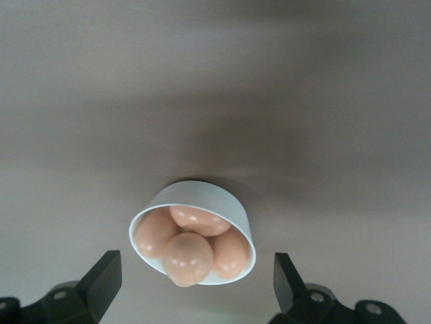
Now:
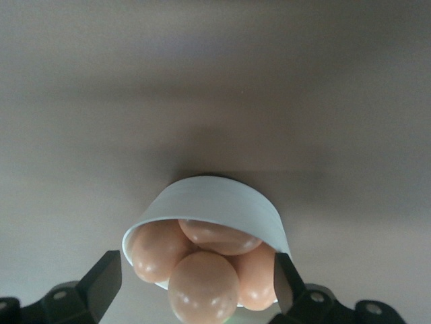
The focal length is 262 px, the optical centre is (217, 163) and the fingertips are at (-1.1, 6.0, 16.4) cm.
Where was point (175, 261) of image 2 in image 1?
[167, 240]
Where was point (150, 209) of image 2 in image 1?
[151, 202]
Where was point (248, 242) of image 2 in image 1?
[220, 226]
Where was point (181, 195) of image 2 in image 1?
[174, 192]
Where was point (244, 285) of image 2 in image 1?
[217, 258]
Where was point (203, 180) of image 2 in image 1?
[191, 183]
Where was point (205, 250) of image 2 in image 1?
[189, 231]
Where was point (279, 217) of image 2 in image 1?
[245, 211]
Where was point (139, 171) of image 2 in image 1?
[143, 176]
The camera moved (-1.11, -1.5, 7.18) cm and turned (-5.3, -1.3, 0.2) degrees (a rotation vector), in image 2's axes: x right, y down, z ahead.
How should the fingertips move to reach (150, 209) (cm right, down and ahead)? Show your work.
Match in image 1: (151, 202)
Lens distortion: small
With the camera's turn undone = (151, 202) rotated by (5.3, 1.3, -0.2) degrees = (158, 178)
Parallax in y = 178 - 209 = -31 px
Pixels from centre = 178 - 163 = 15 px
Depth = (focal length * move down - pixels from centre * move ahead) / parallax = (262 * (-1.5) - 15 * 7.18) / (-31) = (-393 - 107.7) / (-31) = -500.7 / (-31) = 16.2 cm
Right of the camera = (x - centre x) * depth / focal length = (150 - 217) * 16.2 / 262 = -4.1 cm
Down from the camera = (y - centre y) * depth / focal length = (209 - 163) * 16.2 / 262 = 2.8 cm
From the fingertips = (right, down, depth) - fingertips = (-4.1, 2.8, 16.2) - (-1.1, 6.0, 16.4) = (-3.0, -3.2, -0.2) cm
Between the fingers? no
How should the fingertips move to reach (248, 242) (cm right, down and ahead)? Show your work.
Match in image 1: (220, 226)
Lens distortion: small
With the camera's turn undone = (220, 226) rotated by (5.3, 1.3, -0.2) degrees = (226, 201)
Parallax in y = 201 - 242 = -41 px
Pixels from centre = 201 - 163 = 38 px
Depth = (focal length * move down - pixels from centre * move ahead) / parallax = (262 * (-1.5) - 38 * 7.18) / (-41) = (-393 - 272.84) / (-41) = -665.84 / (-41) = 16.2 cm
Right of the camera = (x - centre x) * depth / focal length = (248 - 217) * 16.2 / 262 = 1.9 cm
Down from the camera = (y - centre y) * depth / focal length = (242 - 163) * 16.2 / 262 = 4.9 cm
From the fingertips = (right, down, depth) - fingertips = (1.9, 4.9, 16.2) - (-1.1, 6.0, 16.4) = (3.0, -1.1, -0.2) cm
Between the fingers? maybe
